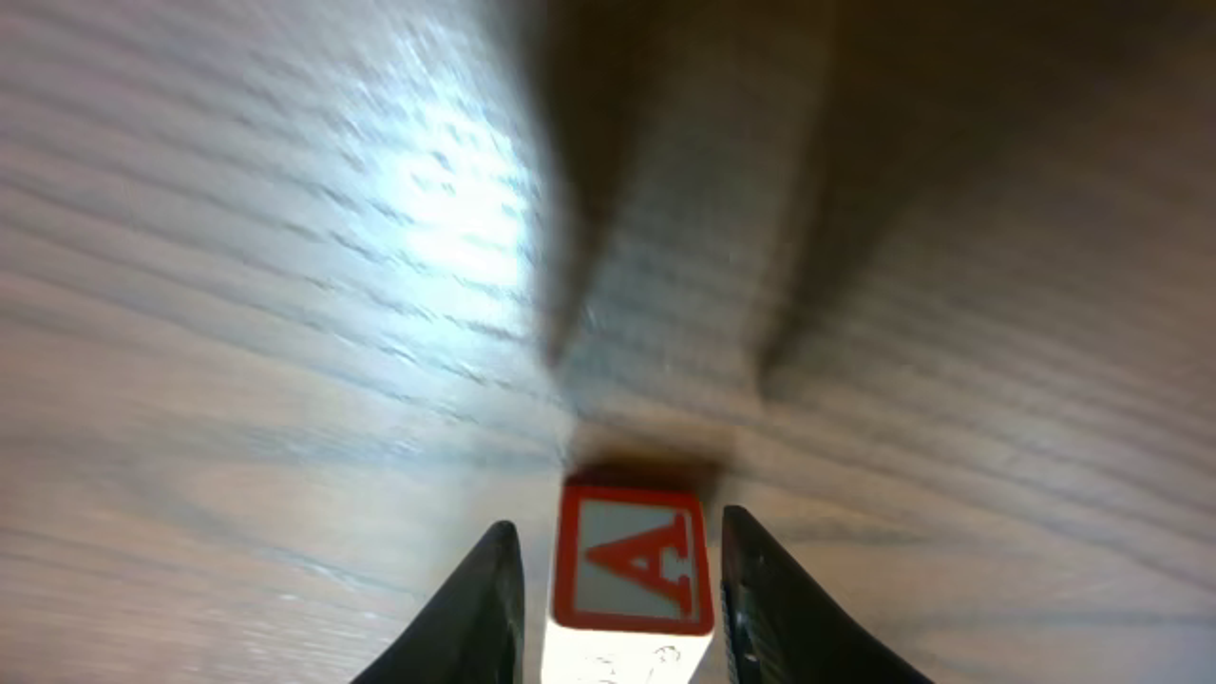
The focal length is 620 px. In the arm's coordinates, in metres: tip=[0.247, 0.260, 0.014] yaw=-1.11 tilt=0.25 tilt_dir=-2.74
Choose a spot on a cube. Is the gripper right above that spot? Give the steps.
Cube: at (631, 599)
Where the gripper would land: (604, 434)
Error right in the picture ~ 0.005 m
Error up in the picture ~ -0.011 m
Picture right, in the arm's axes = (cos(yaw), sin(yaw)) = (cos(-1.11), sin(-1.11)) = (0.445, -0.896)
Picture up, in the arm's axes = (-sin(yaw), cos(yaw)) = (0.896, 0.445)
Move = error right * picture right + error up * picture up = 0.005 * (0.445, -0.896) + (-0.011) * (0.896, 0.445) = (-0.008, -0.009) m
Target = tip + move = (0.247, 0.260) + (-0.008, -0.009) = (0.239, 0.251) m
Length of the move = sqrt((-0.008)**2 + (-0.009)**2) = 0.012 m
Lined up (within 0.02 m)? 0.012 < 0.02, so yes
